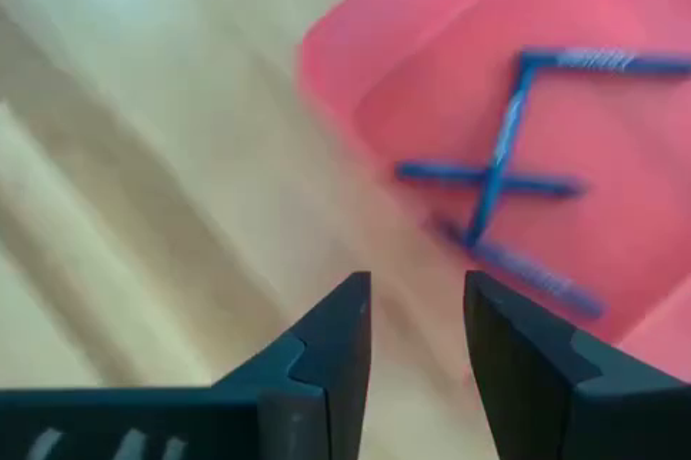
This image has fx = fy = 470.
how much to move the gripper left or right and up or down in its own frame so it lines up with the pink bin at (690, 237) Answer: 13.4 cm to the right, 3.1 cm down
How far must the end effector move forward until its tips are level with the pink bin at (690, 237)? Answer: 10.1 cm
